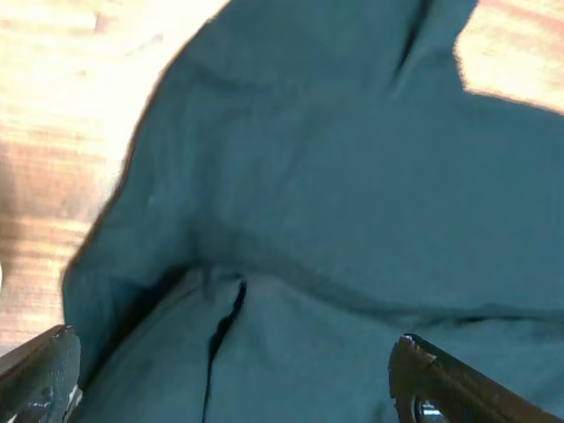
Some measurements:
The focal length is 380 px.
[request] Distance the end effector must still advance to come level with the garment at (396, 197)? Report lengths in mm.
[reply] 186
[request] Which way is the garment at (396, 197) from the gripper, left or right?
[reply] right
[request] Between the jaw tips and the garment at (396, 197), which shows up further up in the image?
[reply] the garment at (396, 197)
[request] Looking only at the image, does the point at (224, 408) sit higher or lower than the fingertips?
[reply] lower
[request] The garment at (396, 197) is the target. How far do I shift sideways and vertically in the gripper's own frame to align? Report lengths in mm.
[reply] right by 117 / down by 42
